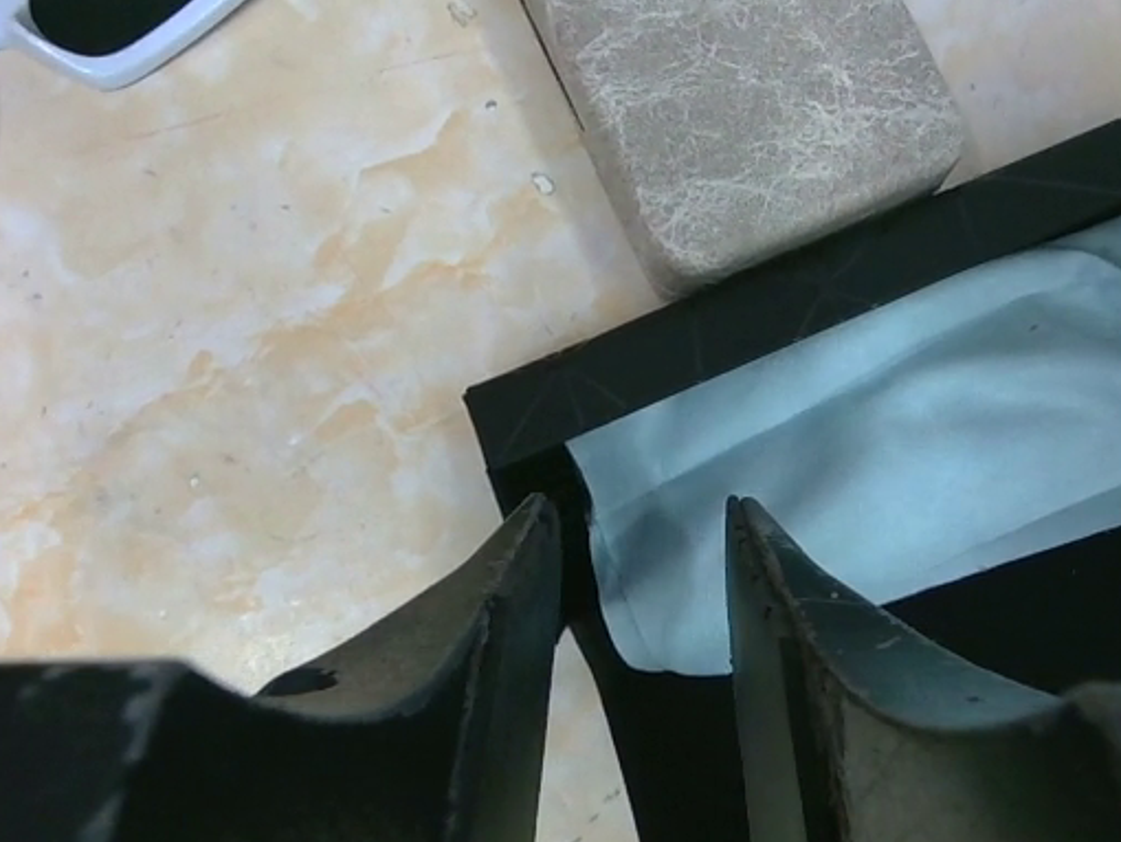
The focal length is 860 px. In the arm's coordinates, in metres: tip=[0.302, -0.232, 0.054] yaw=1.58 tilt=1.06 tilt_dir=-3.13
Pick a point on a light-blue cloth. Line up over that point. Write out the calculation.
Light-blue cloth: at (1018, 410)
Spot straight below the gripper: (645, 528)
Gap right in the picture ≈ 0.076 m
Gap up in the picture ≈ 0.024 m
Picture right, in the arm's axes = (cos(yaw), sin(yaw)) = (cos(1.58), sin(1.58)) = (-0.009, 1.000)
Picture up, in the arm's axes = (-sin(yaw), cos(yaw)) = (-1.000, -0.009)
Move = gap right × picture right + gap up × picture up = 0.076 × (-0.009, 1.000) + 0.024 × (-1.000, -0.009) = (-0.025, 0.076) m
New position = tip + move = (0.302, -0.232) + (-0.025, 0.076) = (0.277, -0.156) m
Length of the move = √((-0.025)² + 0.076²) = 0.080 m
Already lined up (within 0.02 m)? 0.080 ≥ 0.02, so no
